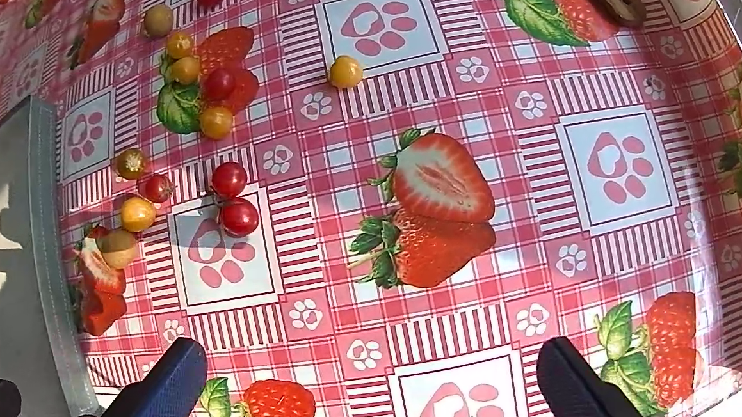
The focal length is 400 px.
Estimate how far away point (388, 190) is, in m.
0.225
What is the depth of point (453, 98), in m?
0.222
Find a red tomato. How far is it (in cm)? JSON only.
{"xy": [239, 218], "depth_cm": 22.0}
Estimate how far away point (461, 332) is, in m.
0.212
